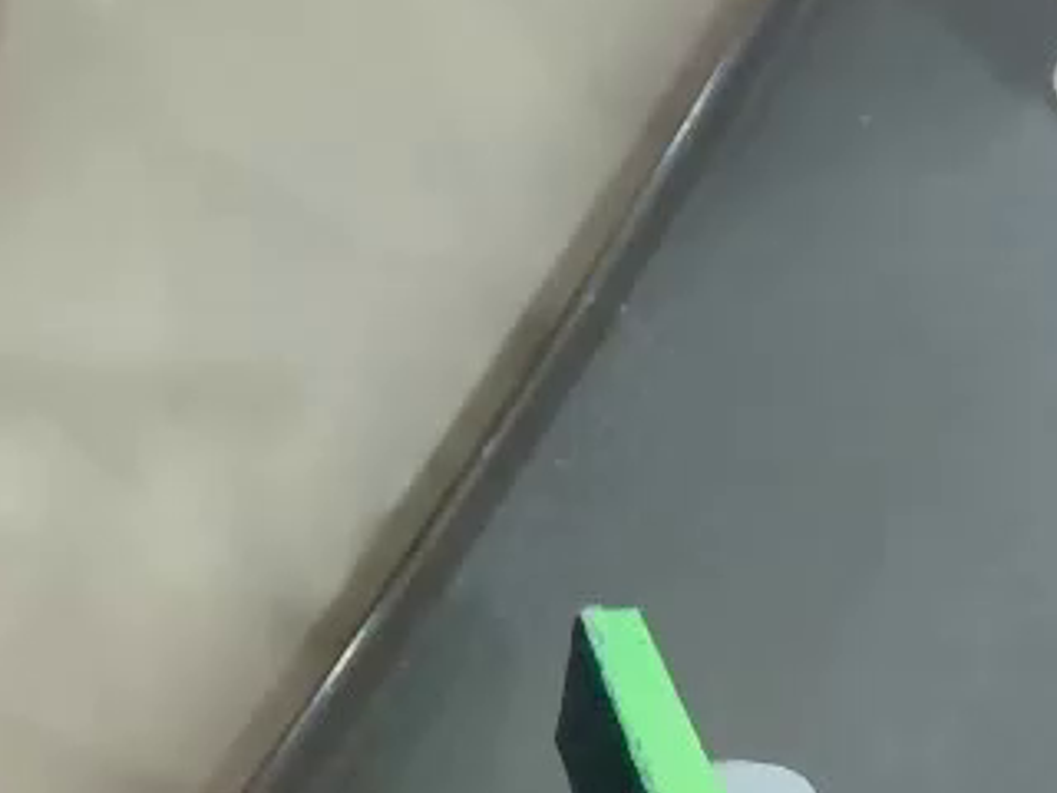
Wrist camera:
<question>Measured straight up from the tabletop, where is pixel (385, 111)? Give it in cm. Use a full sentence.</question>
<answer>Relative to the tabletop, the height of pixel (385, 111) is 0.0 cm.</answer>
